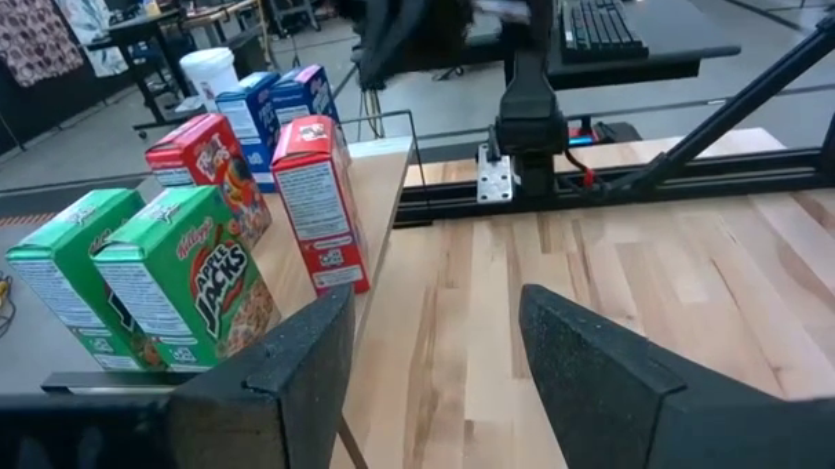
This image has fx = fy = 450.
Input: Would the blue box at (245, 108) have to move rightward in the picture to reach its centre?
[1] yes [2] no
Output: 1
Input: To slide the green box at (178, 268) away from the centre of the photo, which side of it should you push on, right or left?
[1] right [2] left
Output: 1
